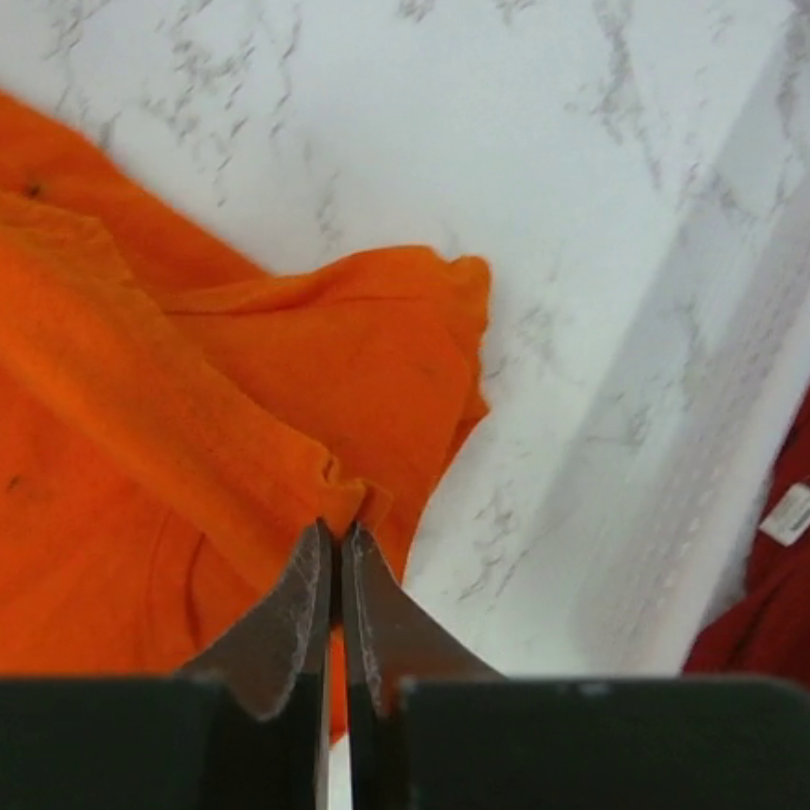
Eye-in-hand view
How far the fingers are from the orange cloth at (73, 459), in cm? The orange cloth at (73, 459) is 17.1 centimetres away.
